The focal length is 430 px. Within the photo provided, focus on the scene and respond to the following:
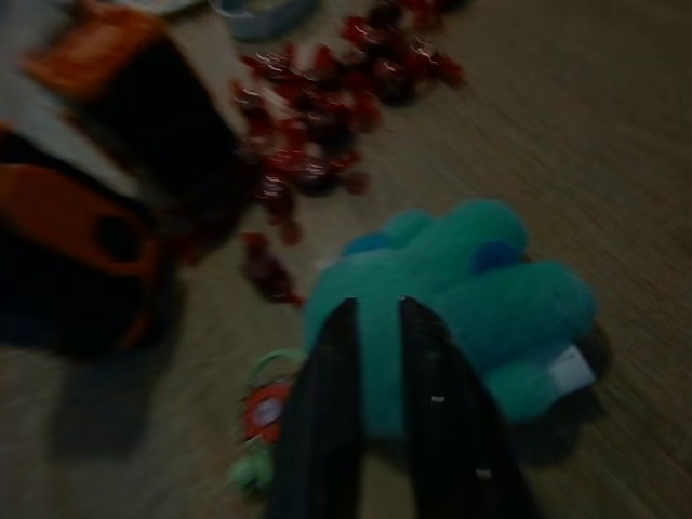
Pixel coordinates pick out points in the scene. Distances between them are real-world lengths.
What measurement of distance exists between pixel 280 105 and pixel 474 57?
11.8 cm

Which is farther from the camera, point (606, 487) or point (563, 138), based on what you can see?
point (563, 138)

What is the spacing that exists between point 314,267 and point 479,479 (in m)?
0.153

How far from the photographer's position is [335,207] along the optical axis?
0.744 feet

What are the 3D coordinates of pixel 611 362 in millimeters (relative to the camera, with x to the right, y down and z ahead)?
(95, 37, 156)

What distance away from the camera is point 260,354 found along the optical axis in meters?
0.198

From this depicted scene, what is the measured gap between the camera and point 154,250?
8.65 inches

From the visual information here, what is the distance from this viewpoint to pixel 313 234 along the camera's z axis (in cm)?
22.2

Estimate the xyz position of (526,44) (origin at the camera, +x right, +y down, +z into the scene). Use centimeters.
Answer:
(9.9, -12.0, 24.2)

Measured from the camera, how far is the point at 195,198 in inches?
9.69

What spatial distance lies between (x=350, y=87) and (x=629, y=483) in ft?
0.752

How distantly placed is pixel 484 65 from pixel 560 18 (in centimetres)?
5.0

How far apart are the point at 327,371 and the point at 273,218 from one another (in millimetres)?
160

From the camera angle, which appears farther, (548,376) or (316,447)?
(548,376)

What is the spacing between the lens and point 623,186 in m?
0.187

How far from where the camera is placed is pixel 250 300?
213mm

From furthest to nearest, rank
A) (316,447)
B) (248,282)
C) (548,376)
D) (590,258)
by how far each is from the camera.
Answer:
1. (248,282)
2. (590,258)
3. (548,376)
4. (316,447)

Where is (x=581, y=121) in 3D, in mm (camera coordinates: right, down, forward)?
(112, -66, 208)

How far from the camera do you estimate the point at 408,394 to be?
83 millimetres

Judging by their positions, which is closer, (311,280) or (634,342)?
(634,342)

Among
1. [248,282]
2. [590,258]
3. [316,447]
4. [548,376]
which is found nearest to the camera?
[316,447]

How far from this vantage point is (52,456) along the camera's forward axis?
0.665 ft

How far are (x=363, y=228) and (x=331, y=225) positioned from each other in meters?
0.018
